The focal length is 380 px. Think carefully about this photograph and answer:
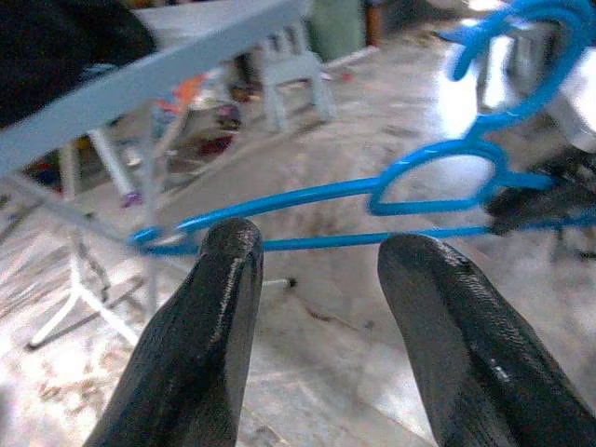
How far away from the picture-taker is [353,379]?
85.5cm

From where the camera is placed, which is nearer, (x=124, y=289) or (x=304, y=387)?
(x=304, y=387)

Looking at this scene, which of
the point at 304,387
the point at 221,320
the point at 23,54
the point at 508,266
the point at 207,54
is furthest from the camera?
the point at 508,266

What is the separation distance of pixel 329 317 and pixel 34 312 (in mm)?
927

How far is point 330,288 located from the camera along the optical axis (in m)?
1.059

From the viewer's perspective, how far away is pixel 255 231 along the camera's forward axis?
9.6cm

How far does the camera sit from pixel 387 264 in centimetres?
9.4

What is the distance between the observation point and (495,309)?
64 mm

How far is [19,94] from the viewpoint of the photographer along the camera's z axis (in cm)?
35.6

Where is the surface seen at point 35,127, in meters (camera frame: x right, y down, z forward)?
(-0.274, -0.100, 0.387)

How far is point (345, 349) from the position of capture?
910 millimetres

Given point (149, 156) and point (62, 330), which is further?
point (62, 330)

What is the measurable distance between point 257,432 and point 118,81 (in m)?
0.719

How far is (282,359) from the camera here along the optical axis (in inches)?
35.97

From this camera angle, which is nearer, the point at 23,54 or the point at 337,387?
the point at 23,54

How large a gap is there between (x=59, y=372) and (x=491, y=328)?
120.8 centimetres

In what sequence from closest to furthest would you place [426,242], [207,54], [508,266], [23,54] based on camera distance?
1. [426,242]
2. [23,54]
3. [207,54]
4. [508,266]

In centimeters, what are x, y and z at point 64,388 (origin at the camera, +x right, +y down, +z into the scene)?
(-60.2, 41.4, 95.4)

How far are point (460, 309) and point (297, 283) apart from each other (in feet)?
3.396

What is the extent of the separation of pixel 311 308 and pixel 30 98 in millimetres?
789

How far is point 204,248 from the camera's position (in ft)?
0.270

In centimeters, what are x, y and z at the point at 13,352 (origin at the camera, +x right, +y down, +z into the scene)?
(-82.1, 36.2, 107.3)

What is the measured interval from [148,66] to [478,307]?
500 millimetres
